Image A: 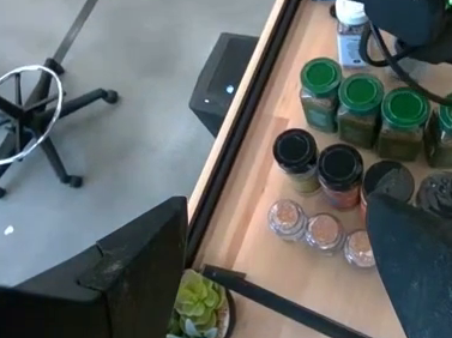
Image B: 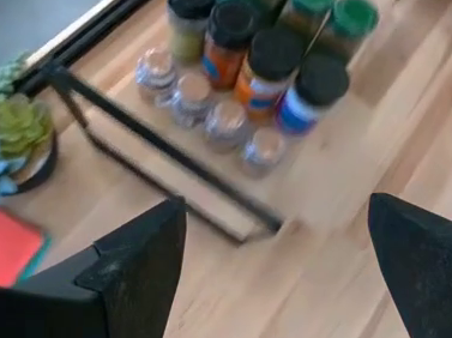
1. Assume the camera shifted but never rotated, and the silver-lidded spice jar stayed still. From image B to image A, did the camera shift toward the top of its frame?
yes
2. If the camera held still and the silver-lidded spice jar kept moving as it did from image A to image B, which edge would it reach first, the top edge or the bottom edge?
the top edge
